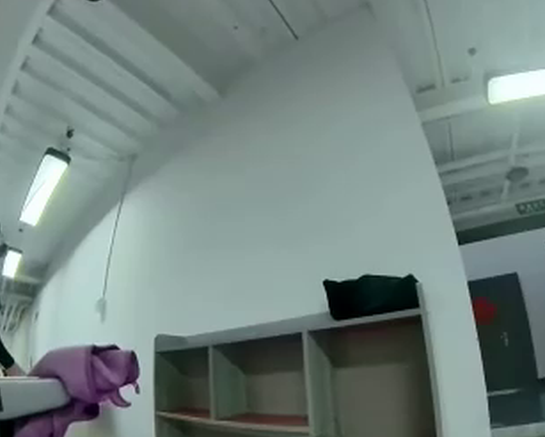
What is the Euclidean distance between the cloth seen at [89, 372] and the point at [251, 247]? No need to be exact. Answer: roughly 77cm
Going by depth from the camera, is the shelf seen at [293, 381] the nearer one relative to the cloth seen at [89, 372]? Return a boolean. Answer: False
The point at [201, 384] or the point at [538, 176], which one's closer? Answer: The point at [201, 384] is closer.
